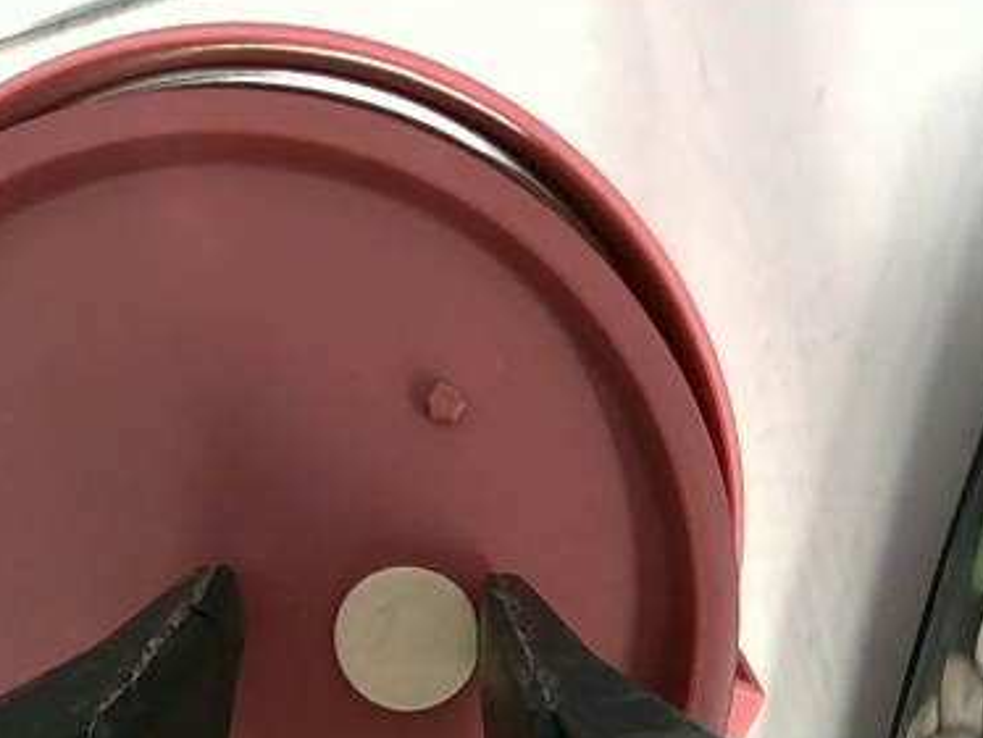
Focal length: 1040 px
* **range to the lid @ (264, 332):** 5.7 inches.
* **the lid @ (264, 332) side relative to gripper (left/right):** Left.
